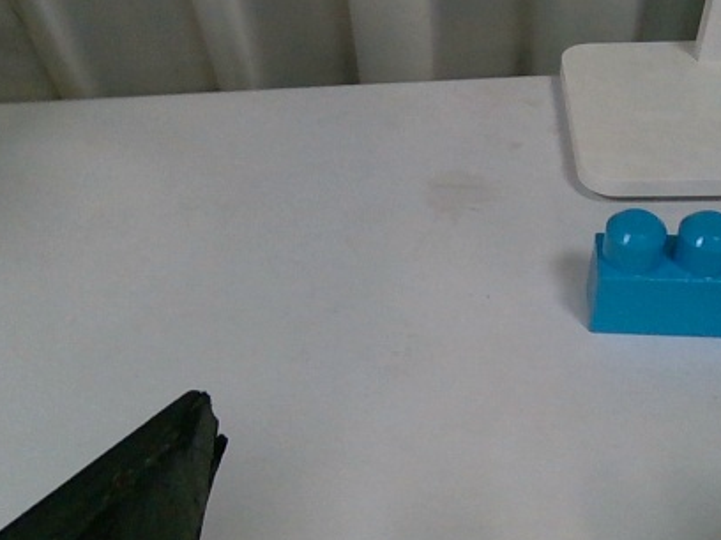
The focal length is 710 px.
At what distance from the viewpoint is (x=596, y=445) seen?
294 millimetres

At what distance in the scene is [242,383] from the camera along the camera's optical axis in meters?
0.35

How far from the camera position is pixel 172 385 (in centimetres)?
35.8

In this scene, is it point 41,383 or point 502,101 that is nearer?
point 41,383

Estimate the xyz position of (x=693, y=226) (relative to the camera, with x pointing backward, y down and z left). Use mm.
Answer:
(-302, -19, -149)

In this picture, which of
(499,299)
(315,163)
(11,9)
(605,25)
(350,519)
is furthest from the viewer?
(11,9)

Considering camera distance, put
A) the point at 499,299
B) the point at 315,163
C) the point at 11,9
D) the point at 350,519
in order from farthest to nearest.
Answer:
the point at 11,9 > the point at 315,163 > the point at 499,299 > the point at 350,519

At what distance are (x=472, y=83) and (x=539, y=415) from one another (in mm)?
315

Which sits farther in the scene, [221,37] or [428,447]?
[221,37]

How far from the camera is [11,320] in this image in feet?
1.35

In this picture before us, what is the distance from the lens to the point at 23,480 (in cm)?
32.8

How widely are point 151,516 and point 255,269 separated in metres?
0.34

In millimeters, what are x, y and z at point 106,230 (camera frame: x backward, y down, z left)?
(-461, -25, 158)

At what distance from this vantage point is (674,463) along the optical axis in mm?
281

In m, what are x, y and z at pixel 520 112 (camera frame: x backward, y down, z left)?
(-0.504, -0.114, -0.116)

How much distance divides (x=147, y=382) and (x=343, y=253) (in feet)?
0.42

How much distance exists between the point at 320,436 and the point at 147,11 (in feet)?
1.45

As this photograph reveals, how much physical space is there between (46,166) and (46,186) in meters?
0.03

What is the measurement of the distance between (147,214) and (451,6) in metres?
0.29

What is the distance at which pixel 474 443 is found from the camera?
1.001 ft

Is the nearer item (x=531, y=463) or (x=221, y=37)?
(x=531, y=463)

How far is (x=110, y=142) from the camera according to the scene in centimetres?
54.6

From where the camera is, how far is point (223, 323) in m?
0.38
